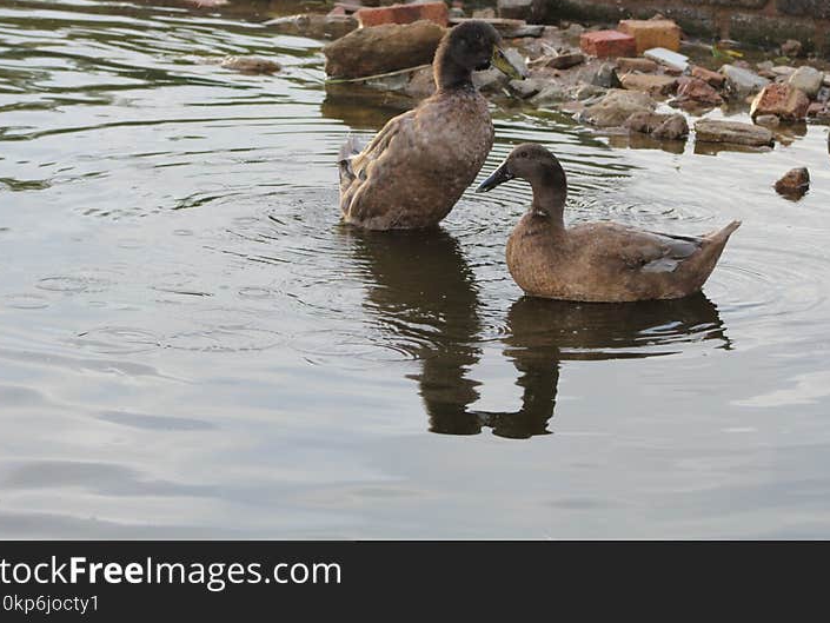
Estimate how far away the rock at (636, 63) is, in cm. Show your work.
Opposite edges: (615, 66), (658, 65)
Actual size ≈ 31.7 cm
Apparent size = √((658 - 615)² + (66 - 65)²) = 43 px
Focal length ≈ 1670 px
Distance from the camera = focal length · actual size / apparent size = 1670 · 31.7 / 43 = 1231.1 cm
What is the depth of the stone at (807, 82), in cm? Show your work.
Opposite edges: (790, 74), (818, 93)
Actual size ≈ 23.7 cm
Apparent size = √((818 - 790)² + (93 - 74)²) = 34 px
Distance from the camera = focal length · actual size / apparent size = 1670 · 23.7 / 34 = 1164.1 cm
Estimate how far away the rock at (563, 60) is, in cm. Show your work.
Opposite edges: (545, 66), (585, 56)
Actual size ≈ 30.7 cm
Apparent size = √((585 - 545)² + (66 - 56)²) = 41 px
Distance from the camera = focal length · actual size / apparent size = 1670 · 30.7 / 41 = 1250.5 cm
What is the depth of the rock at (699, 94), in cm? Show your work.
Opposite edges: (675, 94), (724, 100)
Actual size ≈ 34.2 cm
Apparent size = √((724 - 675)² + (100 - 94)²) = 49 px
Distance from the camera = focal length · actual size / apparent size = 1670 · 34.2 / 49 = 1165.6 cm
